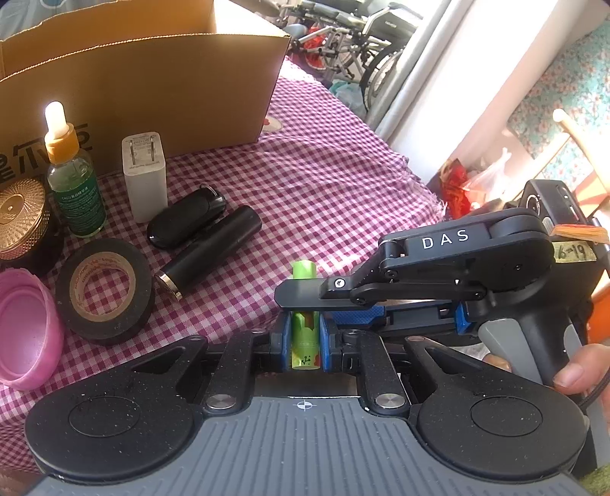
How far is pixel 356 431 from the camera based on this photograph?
5.1 centimetres

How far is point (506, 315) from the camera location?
113mm

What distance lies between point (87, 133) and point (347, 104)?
46.80 inches

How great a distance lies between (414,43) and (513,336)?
1.153 m

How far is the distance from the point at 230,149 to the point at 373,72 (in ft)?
3.766

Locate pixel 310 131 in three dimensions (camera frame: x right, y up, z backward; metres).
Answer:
(0.005, 0.128, -0.287)

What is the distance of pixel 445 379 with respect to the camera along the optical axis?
65 mm

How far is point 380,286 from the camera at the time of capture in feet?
0.386

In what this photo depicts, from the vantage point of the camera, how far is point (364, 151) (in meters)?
0.296

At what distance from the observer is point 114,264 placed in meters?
0.142

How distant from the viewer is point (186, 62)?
5.50 inches

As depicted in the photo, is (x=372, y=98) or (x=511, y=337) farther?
(x=372, y=98)

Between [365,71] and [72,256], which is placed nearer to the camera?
[72,256]

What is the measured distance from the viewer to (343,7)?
109.6 centimetres

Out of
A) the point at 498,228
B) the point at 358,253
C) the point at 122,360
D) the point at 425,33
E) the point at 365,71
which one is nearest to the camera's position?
the point at 498,228

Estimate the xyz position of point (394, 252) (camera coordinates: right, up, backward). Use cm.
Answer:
(3.5, 0.0, -11.0)

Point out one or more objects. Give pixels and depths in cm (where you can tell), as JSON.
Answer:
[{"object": "black cylinder", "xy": [210, 248], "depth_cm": 15.5}, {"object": "checked cloth", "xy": [324, 183], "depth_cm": 24.0}, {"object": "gold-lidded jar", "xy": [23, 221]}, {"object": "open cardboard box", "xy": [172, 95], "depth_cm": 15.6}, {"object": "black key fob", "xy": [187, 218], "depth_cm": 16.8}, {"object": "pink cup", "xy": [27, 328]}]

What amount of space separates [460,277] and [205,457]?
4.39 inches
